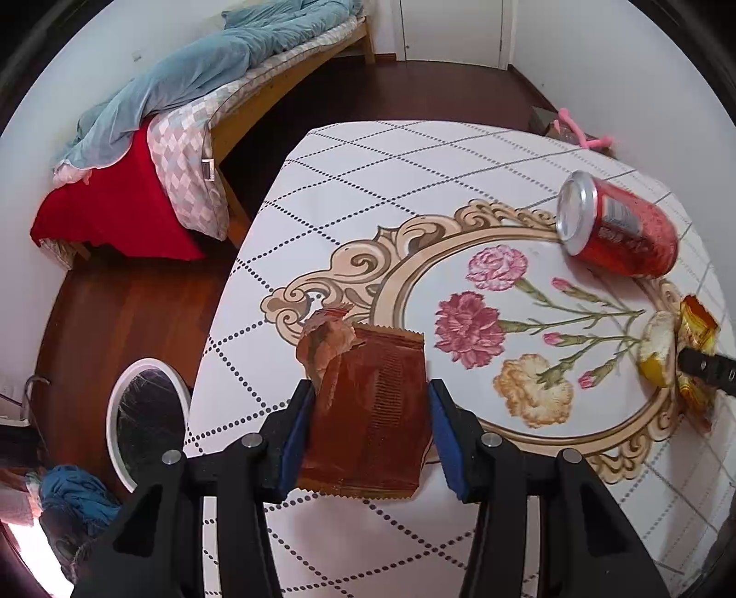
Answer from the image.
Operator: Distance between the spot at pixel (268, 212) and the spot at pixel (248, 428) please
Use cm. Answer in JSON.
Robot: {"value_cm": 17.4}
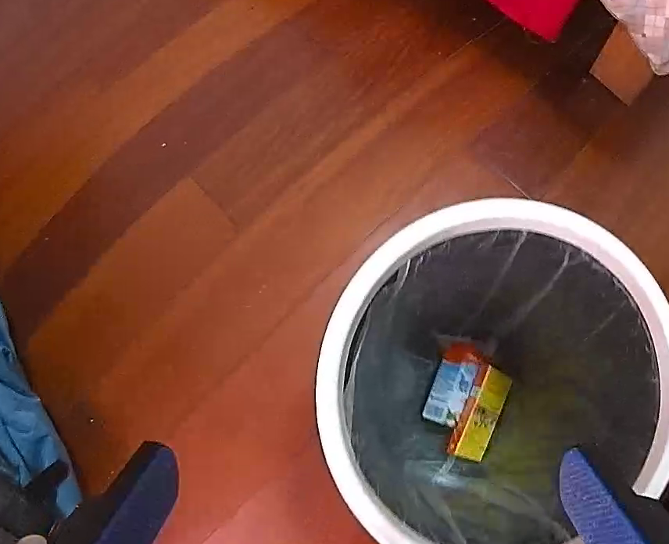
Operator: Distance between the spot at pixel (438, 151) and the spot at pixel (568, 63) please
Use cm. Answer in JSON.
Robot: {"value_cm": 29.4}
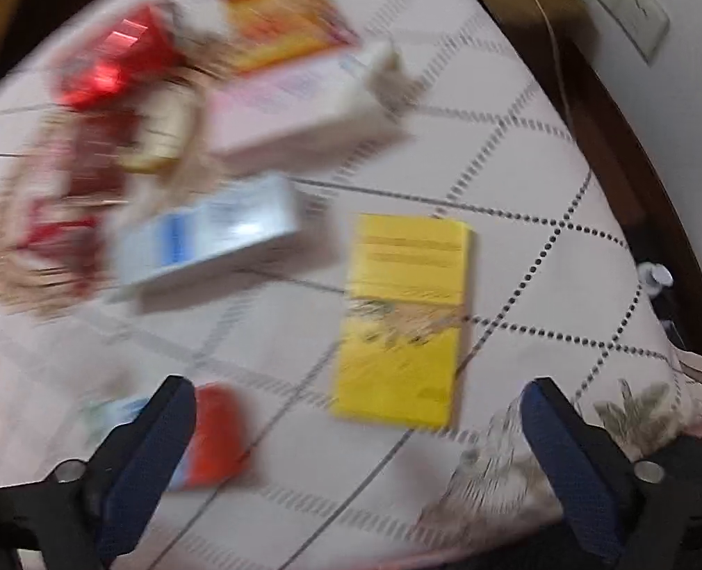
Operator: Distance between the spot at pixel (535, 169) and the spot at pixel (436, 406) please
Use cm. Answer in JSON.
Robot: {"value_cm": 13.9}
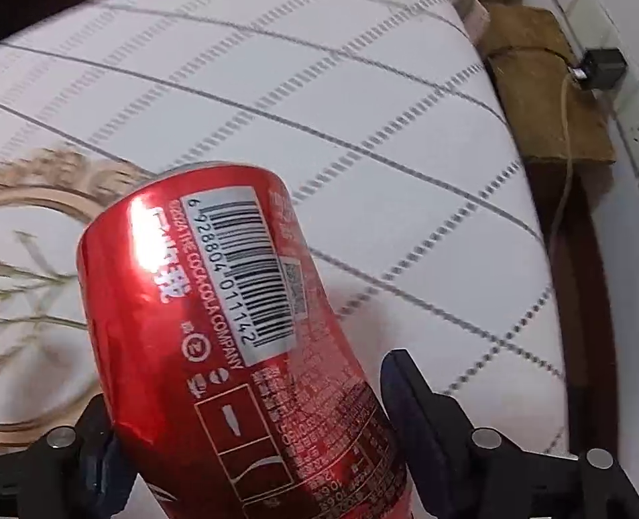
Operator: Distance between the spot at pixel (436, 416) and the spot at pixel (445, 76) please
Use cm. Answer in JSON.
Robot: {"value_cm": 18.7}
